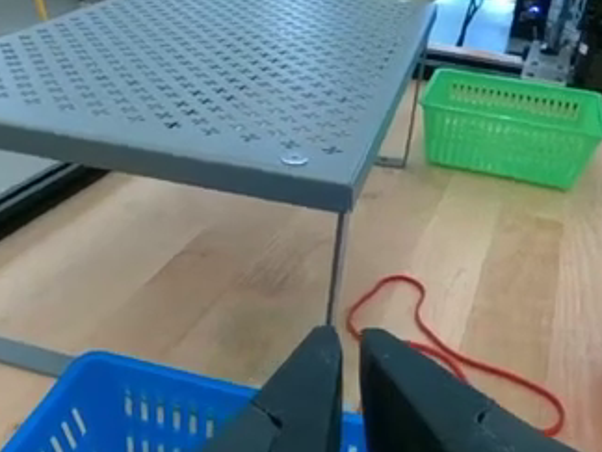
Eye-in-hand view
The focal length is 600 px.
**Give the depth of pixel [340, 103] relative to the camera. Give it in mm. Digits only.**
265

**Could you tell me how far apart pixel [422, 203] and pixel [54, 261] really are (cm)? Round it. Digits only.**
27

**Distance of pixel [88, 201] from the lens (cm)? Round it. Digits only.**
45

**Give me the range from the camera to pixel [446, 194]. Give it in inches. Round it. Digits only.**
19

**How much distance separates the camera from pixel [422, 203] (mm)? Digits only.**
475

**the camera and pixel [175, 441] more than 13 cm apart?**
yes

